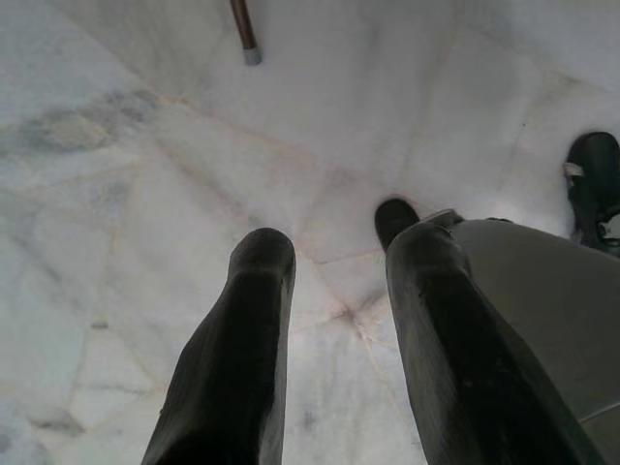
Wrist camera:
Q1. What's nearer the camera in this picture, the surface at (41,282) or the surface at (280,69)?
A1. the surface at (280,69)

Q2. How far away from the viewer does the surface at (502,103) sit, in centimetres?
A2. roughly 53.5 centimeters

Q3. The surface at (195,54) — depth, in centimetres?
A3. roughly 56.9 centimeters

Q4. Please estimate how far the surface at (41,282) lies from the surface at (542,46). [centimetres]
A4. roughly 85.1 centimeters

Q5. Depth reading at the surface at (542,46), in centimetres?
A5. roughly 51.6 centimeters

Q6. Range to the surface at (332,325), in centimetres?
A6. roughly 61.9 centimeters

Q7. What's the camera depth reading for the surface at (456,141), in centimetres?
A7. roughly 55.2 centimeters

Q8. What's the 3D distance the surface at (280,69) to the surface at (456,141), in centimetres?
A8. roughly 27.0 centimeters

